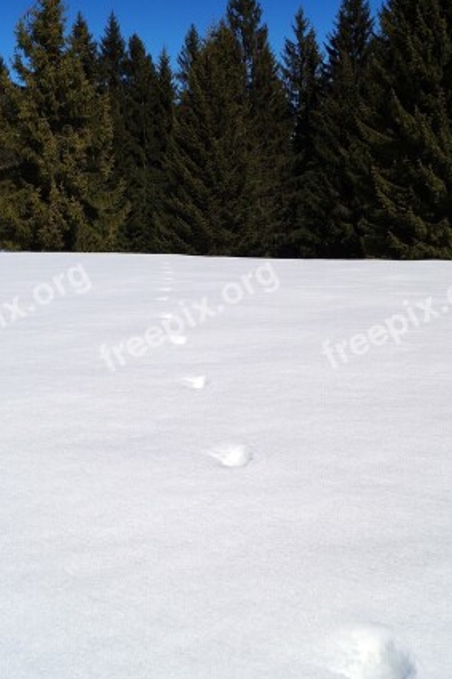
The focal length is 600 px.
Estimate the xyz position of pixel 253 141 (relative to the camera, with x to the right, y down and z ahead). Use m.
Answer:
(0.83, -6.10, 18.79)

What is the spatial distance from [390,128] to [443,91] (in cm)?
136

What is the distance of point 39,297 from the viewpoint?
3670mm

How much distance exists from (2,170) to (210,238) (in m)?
5.54

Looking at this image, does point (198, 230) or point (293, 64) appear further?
point (293, 64)

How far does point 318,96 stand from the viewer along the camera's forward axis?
21286mm

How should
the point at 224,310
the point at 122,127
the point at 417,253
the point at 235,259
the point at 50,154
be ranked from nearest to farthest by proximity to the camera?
the point at 224,310 → the point at 235,259 → the point at 417,253 → the point at 50,154 → the point at 122,127

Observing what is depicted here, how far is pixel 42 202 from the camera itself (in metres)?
15.0

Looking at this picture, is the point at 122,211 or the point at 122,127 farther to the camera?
the point at 122,127

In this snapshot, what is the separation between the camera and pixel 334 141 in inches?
690

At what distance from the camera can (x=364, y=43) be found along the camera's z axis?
20971 mm

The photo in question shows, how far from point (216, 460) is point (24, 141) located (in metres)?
15.4

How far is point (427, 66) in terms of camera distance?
40.5 ft

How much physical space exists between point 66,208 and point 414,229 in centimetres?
832

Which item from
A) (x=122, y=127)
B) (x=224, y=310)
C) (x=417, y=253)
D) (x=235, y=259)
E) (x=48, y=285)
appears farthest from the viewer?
(x=122, y=127)

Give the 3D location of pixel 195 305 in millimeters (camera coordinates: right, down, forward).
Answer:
(-167, -184, 3314)

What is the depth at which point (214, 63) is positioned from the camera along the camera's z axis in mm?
16604

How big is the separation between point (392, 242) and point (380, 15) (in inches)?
222

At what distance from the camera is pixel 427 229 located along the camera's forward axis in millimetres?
12159

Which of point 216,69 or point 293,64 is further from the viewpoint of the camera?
point 293,64

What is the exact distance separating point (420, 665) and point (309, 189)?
62.8 feet

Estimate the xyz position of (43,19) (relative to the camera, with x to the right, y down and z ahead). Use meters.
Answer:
(-4.45, -7.80, 15.07)

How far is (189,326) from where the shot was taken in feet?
9.17
